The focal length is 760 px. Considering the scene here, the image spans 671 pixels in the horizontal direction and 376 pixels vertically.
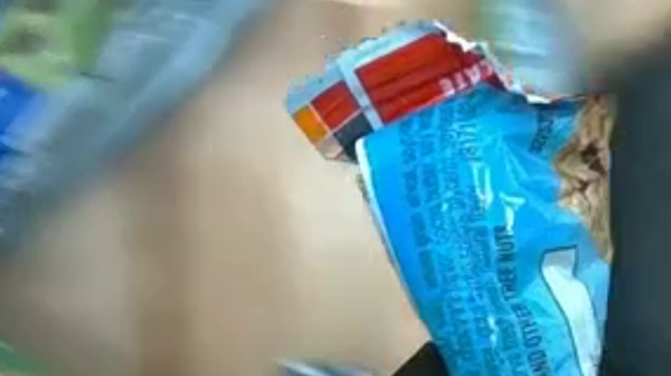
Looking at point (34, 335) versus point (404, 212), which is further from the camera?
point (34, 335)

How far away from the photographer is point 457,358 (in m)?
0.084

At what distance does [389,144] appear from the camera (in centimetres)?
8.8

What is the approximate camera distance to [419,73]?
0.307 feet

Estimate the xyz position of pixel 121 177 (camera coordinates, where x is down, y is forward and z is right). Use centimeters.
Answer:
(-0.2, 19.5, -5.1)

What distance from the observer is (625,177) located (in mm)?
219

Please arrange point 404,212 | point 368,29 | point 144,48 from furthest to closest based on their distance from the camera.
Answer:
point 368,29, point 144,48, point 404,212

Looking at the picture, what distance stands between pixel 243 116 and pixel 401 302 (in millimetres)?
65

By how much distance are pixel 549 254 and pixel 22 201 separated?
0.407ft

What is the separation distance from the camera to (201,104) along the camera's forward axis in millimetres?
199

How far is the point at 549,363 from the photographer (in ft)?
0.270

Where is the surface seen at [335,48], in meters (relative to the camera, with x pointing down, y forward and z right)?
(-0.037, 0.207, 0.001)

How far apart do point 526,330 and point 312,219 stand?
12.5 cm

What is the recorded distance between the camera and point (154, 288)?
195 millimetres

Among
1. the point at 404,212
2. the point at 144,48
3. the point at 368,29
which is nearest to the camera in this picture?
the point at 404,212

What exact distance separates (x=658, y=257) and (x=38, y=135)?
6.70 inches

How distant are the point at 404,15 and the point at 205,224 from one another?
0.077m

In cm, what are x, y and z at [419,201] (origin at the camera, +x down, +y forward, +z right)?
(0.2, 8.6, 1.0)

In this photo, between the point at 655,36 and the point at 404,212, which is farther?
the point at 655,36

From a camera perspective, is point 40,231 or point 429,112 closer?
point 429,112

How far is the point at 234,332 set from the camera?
19.9cm

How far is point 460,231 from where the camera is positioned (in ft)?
0.276
